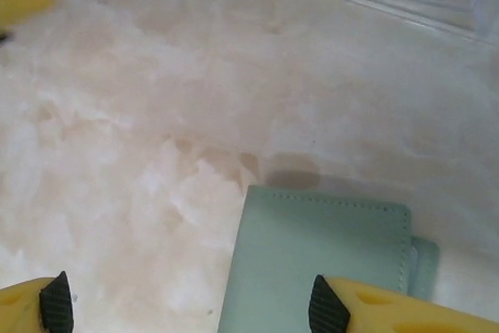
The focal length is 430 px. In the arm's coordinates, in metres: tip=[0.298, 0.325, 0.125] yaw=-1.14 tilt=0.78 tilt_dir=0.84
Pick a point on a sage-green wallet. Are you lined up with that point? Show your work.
Sage-green wallet: pixel (297, 235)
Spot straight below the gripper: (276, 273)
Error right in the picture ≈ 0.010 m
Error up in the picture ≈ 0.015 m
Picture right, in the arm's axes = (cos(yaw), sin(yaw)) = (cos(-1.14), sin(-1.14)) = (0.418, -0.909)
Picture up, in the arm's axes = (-sin(yaw), cos(yaw)) = (0.909, 0.418)
Move = error right × picture right + error up × picture up = 0.010 × (0.418, -0.909) + 0.015 × (0.909, 0.418) = (0.018, -0.003) m
New position = tip + move = (0.298, 0.325) + (0.018, -0.003) = (0.316, 0.322) m
Distance to move = √(0.018² + (-0.003)²) = 0.018 m
Lined up (within 0.02 m)? 0.018 < 0.02, so yes
